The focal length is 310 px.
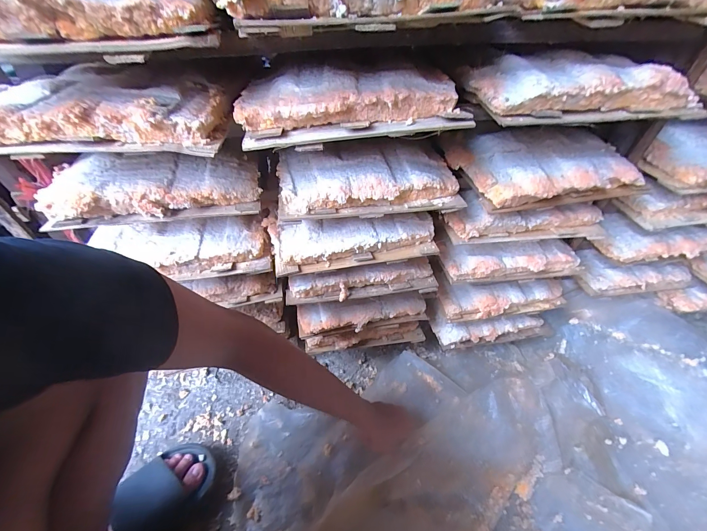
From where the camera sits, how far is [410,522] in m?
0.435

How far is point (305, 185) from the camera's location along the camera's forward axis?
0.360 meters

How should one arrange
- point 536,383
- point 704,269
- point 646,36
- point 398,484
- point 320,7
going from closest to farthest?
point 320,7, point 646,36, point 398,484, point 536,383, point 704,269

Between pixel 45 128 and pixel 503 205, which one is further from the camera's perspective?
pixel 503 205

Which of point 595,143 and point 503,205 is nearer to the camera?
point 503,205

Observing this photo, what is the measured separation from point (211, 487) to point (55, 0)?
0.599 m

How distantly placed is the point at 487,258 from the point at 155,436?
0.630 meters

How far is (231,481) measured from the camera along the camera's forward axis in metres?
0.495

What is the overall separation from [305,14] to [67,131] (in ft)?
0.724

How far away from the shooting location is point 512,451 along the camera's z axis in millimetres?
490

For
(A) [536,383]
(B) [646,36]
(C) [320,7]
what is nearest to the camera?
(C) [320,7]

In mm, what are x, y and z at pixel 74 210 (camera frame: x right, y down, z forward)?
(-280, -55, 308)

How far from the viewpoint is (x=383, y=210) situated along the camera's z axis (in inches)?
14.41

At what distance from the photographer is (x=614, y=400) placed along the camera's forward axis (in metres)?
0.532

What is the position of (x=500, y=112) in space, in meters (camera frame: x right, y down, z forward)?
(0.146, -0.152, 0.306)

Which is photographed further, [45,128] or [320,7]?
[45,128]

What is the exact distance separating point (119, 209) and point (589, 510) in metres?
0.704

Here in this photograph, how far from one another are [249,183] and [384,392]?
1.380 ft

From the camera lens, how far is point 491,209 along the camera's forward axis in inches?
15.12

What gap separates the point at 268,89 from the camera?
0.308m

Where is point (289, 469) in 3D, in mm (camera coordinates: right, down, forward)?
(-104, 334, 502)

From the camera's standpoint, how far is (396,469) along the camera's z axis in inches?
18.68

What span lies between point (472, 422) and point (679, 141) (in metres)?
0.509
